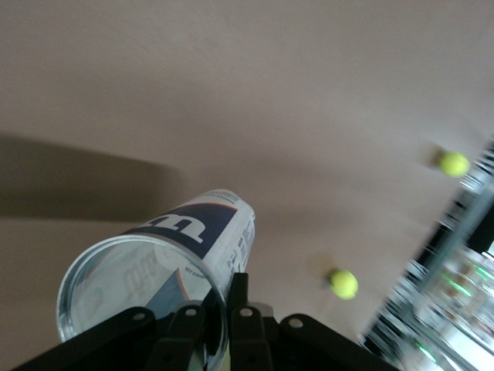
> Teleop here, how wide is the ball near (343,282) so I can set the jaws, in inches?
~2.5 inches.
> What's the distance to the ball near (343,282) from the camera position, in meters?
~0.747 meters.
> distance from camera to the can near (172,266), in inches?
~8.2 inches.
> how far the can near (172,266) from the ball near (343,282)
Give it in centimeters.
~63.7 centimeters.
